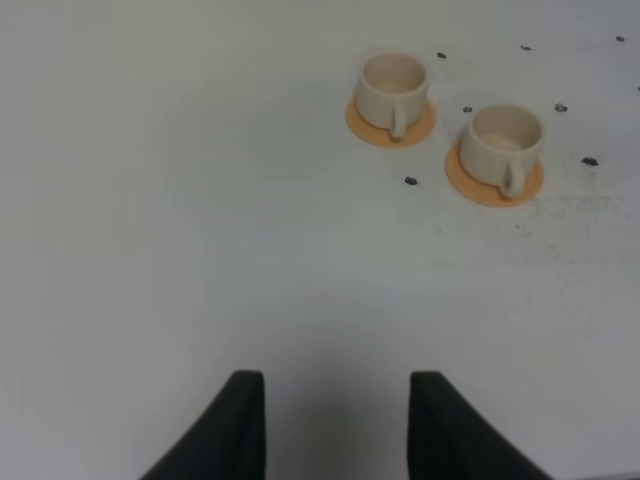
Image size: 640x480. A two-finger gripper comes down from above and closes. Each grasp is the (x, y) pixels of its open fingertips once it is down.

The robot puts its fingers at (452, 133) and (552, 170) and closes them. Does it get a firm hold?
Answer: Yes

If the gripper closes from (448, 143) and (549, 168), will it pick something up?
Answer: Yes

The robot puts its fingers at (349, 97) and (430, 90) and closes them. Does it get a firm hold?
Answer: Yes

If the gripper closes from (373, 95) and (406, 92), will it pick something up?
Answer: No

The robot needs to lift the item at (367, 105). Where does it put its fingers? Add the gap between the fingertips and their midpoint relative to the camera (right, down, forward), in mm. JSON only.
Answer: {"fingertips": [[345, 92], [439, 99]], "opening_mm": 80, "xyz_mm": [62, -120, 522]}

